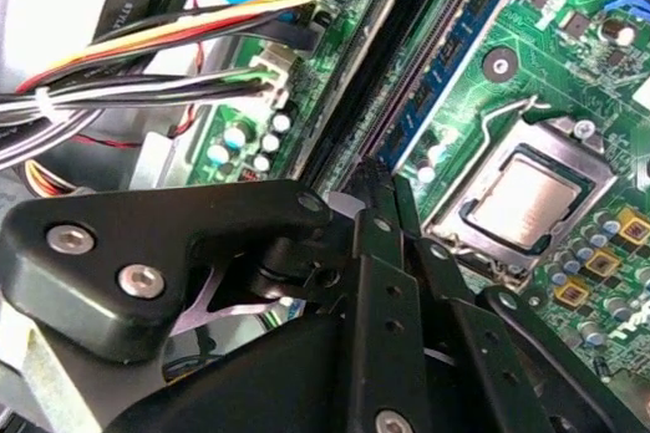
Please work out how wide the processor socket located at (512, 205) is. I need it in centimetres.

Somewhere near 5.9 cm.

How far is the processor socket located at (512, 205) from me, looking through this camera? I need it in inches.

About 7.4 in.

